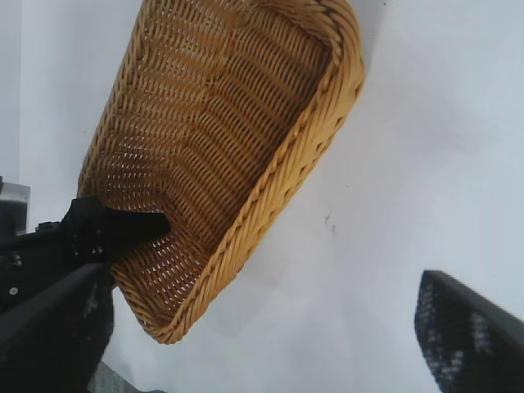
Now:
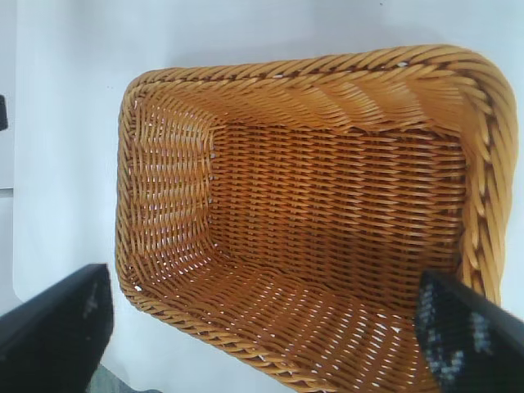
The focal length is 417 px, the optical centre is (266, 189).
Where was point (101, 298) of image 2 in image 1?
on the gripper
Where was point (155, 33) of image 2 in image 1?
hidden
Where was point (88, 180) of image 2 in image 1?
hidden
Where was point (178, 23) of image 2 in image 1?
hidden
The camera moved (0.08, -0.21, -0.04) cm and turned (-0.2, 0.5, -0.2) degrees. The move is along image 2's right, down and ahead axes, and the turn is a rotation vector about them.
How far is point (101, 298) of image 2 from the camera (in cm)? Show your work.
Match in image 1: it moves with the camera, so can't triangulate
Estimated depth ≈ 11.1 cm
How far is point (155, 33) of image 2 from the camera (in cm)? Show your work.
Match in image 1: hidden, so can't triangulate
Estimated depth ≈ 43.1 cm
